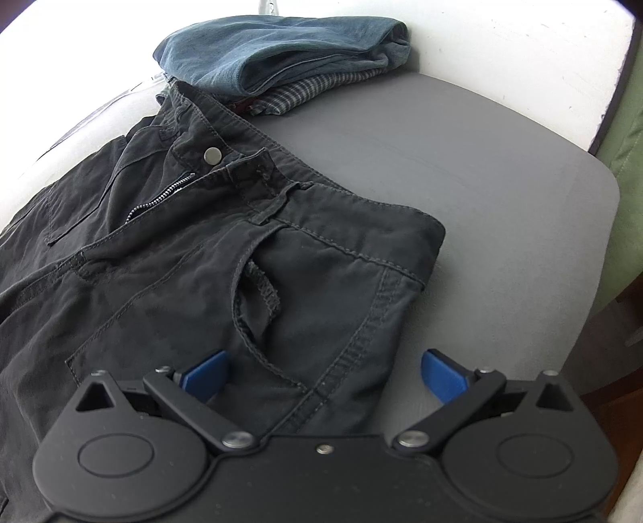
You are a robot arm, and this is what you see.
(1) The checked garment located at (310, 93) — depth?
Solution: 12.1 inches
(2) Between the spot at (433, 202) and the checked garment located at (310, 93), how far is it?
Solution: 8.3 inches
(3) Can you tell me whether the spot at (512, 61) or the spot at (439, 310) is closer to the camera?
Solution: the spot at (439, 310)
